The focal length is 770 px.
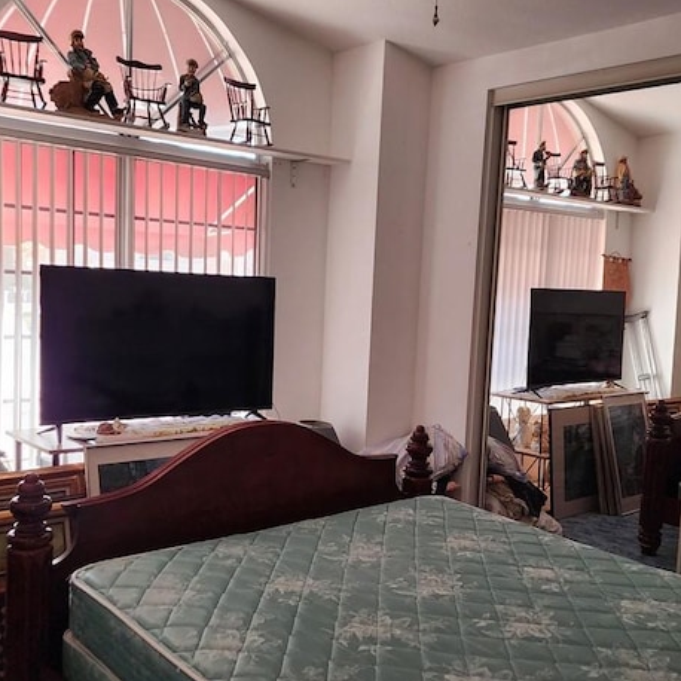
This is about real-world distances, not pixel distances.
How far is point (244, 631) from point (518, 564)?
884 mm

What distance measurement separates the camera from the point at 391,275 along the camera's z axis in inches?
164

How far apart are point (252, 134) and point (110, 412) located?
164 cm

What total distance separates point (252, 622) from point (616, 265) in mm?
2616

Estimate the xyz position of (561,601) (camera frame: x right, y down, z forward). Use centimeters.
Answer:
(56, 66, 193)

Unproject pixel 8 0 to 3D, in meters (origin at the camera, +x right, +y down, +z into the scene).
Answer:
(-1.36, -1.39, 3.22)

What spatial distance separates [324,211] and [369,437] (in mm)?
1283

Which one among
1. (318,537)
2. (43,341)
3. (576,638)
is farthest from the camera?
(43,341)

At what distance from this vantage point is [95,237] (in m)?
3.62

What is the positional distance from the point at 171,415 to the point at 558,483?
6.52 ft

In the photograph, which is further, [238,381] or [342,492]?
[238,381]

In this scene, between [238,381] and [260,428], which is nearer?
[260,428]

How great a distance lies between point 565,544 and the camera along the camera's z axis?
2365 mm

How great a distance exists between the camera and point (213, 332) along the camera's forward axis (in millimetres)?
3544

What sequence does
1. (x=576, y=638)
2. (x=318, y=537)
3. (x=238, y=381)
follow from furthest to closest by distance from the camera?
(x=238, y=381), (x=318, y=537), (x=576, y=638)

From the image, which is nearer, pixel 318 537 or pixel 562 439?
pixel 318 537

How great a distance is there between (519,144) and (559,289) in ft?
2.58

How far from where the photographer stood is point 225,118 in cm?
406

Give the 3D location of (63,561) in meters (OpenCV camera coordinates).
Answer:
(-0.75, 0.60, 2.07)

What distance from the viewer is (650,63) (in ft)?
11.0

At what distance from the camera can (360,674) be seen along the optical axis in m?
1.52

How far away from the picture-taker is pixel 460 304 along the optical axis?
4.11m

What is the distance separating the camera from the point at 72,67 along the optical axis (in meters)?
3.38
